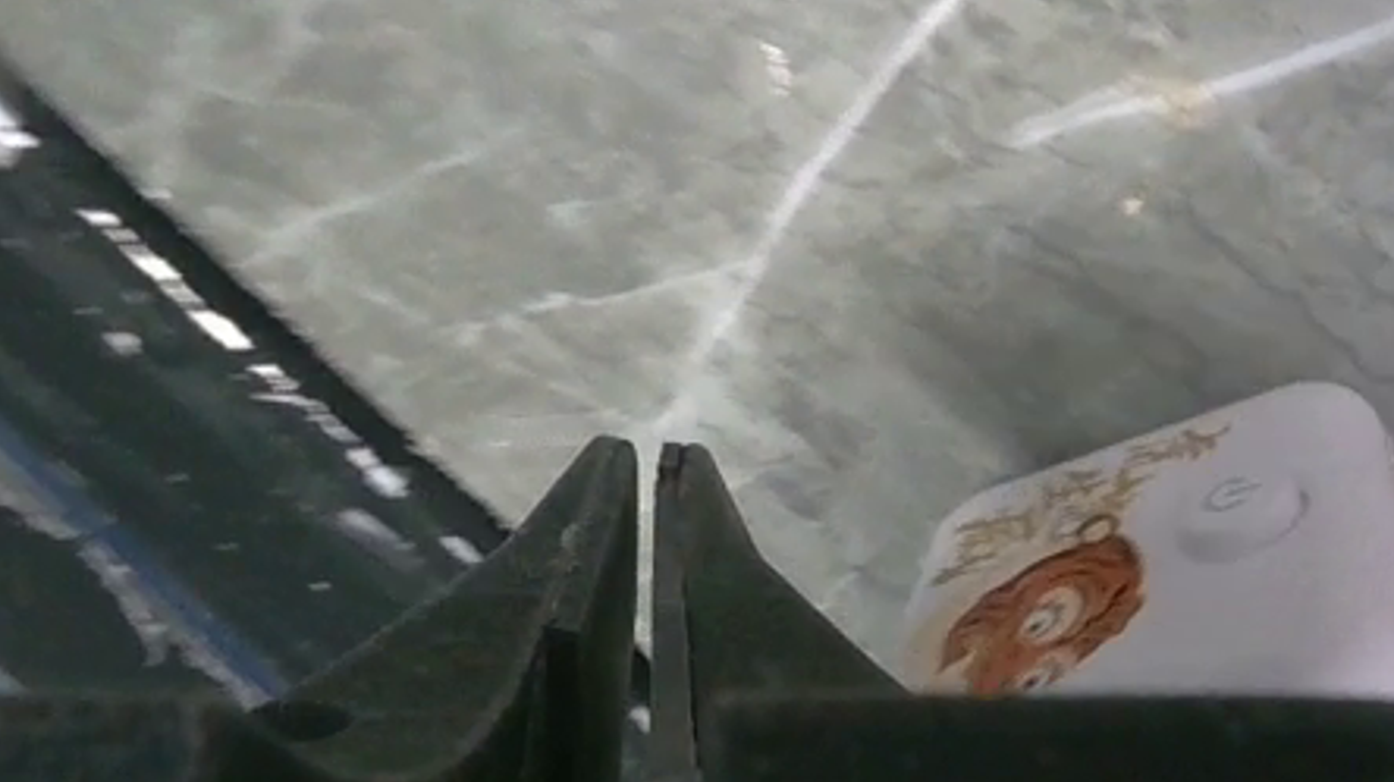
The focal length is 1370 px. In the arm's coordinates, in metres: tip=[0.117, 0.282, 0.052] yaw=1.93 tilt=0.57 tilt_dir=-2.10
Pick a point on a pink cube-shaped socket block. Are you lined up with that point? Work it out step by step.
Pink cube-shaped socket block: pixel (1222, 563)
Spot straight below the gripper: (772, 309)
Gap right in the image ≈ 0.060 m
Gap up in the image ≈ -0.003 m
Image right, in the arm's axes = (cos(yaw), sin(yaw)) = (cos(1.93), sin(1.93)) = (-0.352, 0.936)
Image up, in the arm's axes = (-sin(yaw), cos(yaw)) = (-0.936, -0.352)
Move = gap right · image right + gap up · image up = 0.060 · (-0.352, 0.936) + (-0.003) · (-0.936, -0.352) = (-0.018, 0.057) m
New position = tip + move = (0.117, 0.282) + (-0.018, 0.057) = (0.099, 0.339) m
Length of the move = √((-0.018)² + 0.057²) = 0.060 m
Lined up (within 0.02 m)? 0.060 ≥ 0.02, so no
